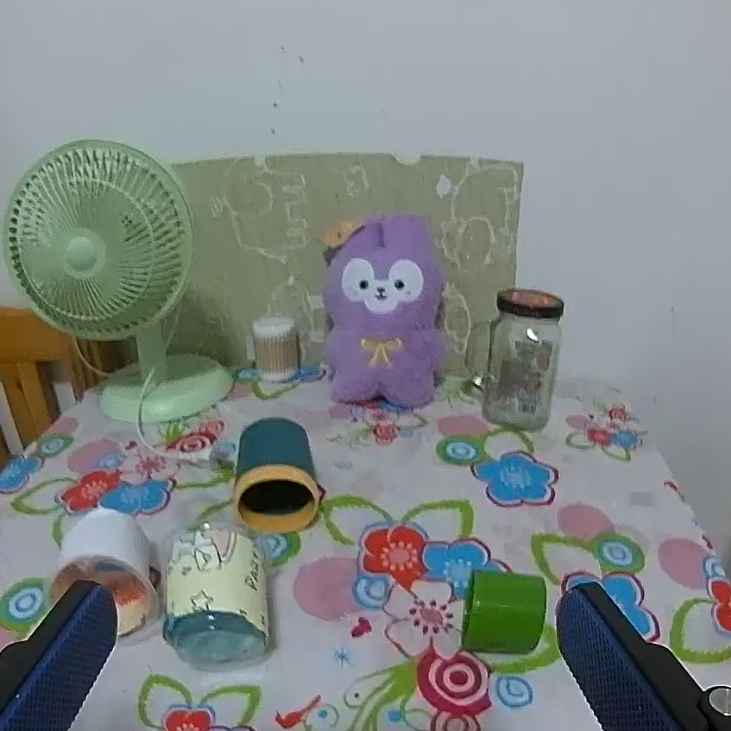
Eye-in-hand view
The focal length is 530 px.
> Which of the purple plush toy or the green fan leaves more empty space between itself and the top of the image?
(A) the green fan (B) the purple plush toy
B
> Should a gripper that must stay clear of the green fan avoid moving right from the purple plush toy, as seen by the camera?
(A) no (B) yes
A
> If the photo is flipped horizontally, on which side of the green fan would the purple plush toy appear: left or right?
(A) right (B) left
B
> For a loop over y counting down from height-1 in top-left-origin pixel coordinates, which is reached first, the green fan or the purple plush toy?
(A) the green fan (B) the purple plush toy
B
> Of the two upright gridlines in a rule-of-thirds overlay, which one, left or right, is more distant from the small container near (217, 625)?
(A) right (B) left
A
